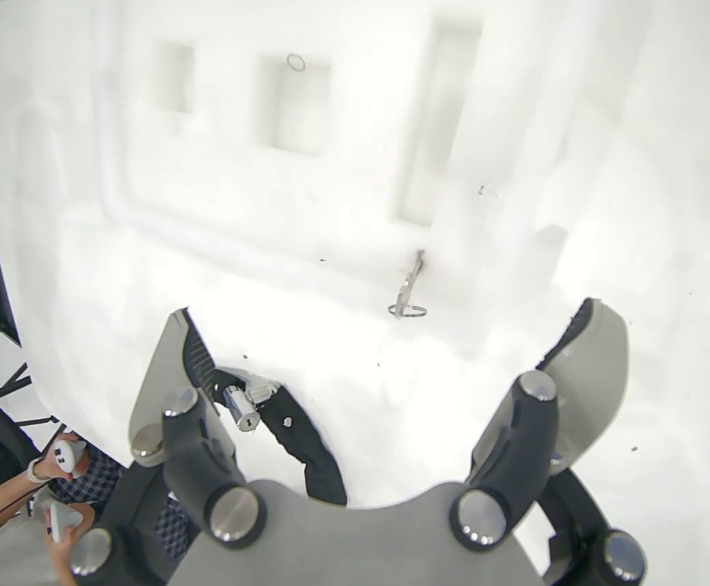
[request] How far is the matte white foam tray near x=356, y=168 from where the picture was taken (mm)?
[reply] I'd estimate 183 millimetres.
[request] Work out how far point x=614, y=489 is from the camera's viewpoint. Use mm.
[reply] 205 millimetres.
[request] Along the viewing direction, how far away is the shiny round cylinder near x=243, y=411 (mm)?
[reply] Roughly 268 millimetres from the viewpoint.
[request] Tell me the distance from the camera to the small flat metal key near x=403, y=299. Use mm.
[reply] It's 184 millimetres away.
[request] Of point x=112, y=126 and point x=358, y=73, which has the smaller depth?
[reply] That's point x=358, y=73.
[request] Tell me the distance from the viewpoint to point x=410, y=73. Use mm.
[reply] Estimated at 158 millimetres.
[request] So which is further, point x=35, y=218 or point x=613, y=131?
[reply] Point x=35, y=218, by depth.
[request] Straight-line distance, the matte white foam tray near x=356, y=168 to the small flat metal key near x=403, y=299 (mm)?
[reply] That's roughly 78 millimetres.
